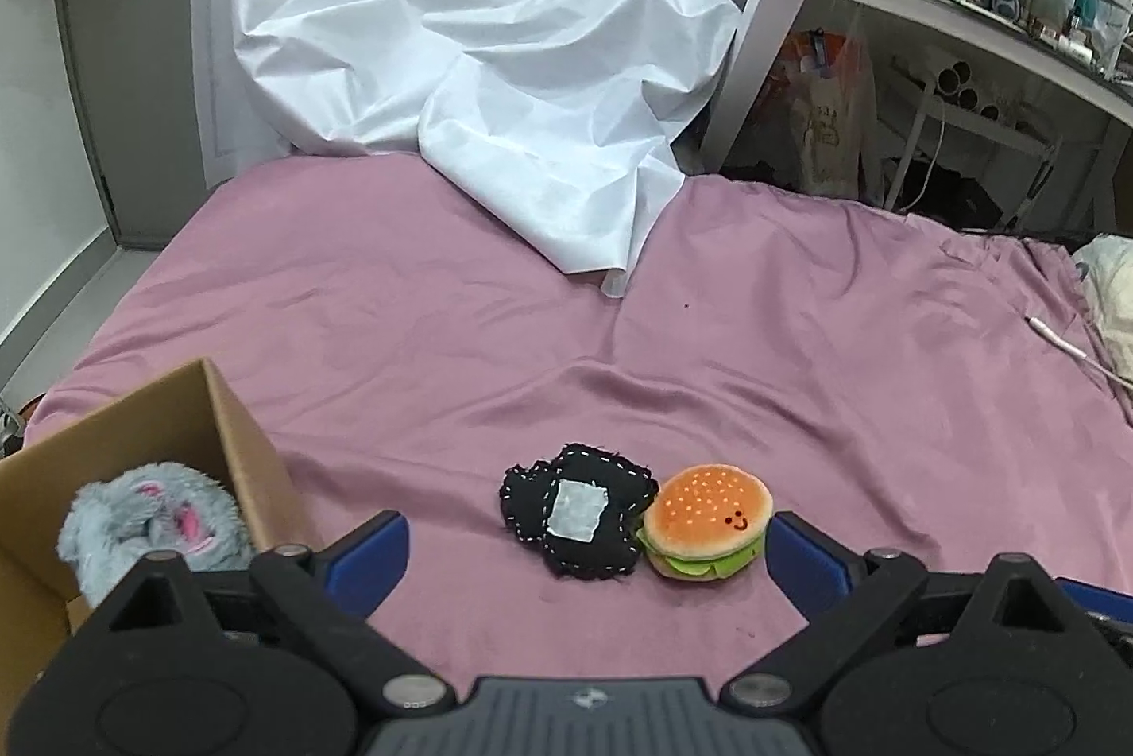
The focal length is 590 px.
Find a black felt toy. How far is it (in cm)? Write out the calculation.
Location: (530, 493)
Opposite edges: (500, 490), (635, 527)
Size in pixels = √((635 − 500)² + (527 − 490)²) = 140 px
Actual size ≈ 6.1 cm
Depth = focal length × actual size / size in pixels = 590 × 6.1 / 140 = 25.7 cm
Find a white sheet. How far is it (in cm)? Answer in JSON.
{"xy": [366, 12], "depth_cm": 52.3}
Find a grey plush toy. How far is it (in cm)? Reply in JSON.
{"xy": [159, 504], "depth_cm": 17.9}
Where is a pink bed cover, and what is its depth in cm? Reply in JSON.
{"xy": [856, 357], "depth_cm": 34.7}
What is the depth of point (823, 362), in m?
0.332
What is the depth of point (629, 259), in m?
0.390
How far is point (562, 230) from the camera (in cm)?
39.8
